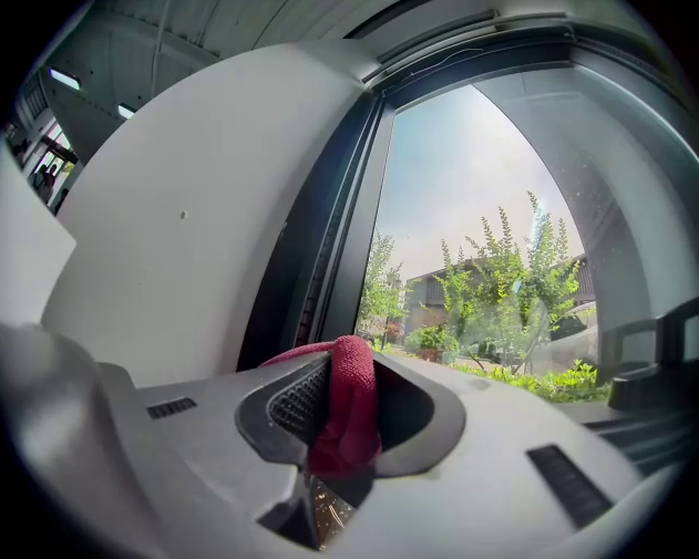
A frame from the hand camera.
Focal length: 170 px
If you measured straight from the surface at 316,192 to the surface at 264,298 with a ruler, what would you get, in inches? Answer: Somewhere around 6.5 inches.
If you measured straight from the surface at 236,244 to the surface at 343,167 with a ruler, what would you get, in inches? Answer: Somewhere around 7.5 inches.
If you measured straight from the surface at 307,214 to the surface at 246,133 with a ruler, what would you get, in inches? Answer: Somewhere around 5.4 inches.
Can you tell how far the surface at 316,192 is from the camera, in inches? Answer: The depth is 8.9 inches.
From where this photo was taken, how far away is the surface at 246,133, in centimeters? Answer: It's about 15.1 centimeters away.
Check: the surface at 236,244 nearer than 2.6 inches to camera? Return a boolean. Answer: False
